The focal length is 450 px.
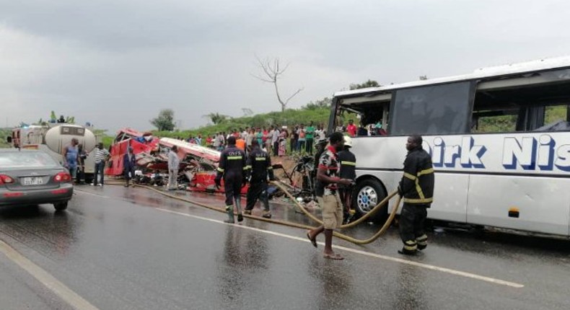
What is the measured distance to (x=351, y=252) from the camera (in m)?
6.63

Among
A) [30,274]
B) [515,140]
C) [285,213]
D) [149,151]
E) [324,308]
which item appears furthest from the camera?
[149,151]

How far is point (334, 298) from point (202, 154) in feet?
46.4

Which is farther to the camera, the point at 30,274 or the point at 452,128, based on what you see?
the point at 452,128

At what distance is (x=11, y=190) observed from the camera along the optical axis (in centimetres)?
896

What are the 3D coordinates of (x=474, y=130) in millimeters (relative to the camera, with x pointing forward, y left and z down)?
(8430, -3544, -466)

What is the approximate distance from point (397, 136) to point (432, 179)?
9.15 feet

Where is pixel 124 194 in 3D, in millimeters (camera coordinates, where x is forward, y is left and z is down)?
(14469, 5156, 1263)

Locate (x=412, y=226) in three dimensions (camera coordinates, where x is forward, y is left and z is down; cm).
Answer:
(649, -183, 103)

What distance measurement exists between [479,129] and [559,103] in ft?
4.45

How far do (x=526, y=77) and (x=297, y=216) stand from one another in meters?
5.51

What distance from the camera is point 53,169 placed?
32.1 feet

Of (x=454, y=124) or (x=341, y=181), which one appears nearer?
(x=341, y=181)

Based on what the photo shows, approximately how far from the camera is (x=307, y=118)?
36969mm

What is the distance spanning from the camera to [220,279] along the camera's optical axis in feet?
17.0

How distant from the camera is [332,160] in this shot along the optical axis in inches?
249

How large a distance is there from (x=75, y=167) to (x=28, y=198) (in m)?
8.29

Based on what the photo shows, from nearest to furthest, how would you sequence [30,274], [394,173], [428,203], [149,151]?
[30,274] → [428,203] → [394,173] → [149,151]

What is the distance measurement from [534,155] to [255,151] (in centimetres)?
550

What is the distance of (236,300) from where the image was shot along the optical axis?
4.48m

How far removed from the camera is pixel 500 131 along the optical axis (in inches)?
313

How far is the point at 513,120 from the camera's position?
859 cm

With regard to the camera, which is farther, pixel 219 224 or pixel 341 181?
pixel 219 224
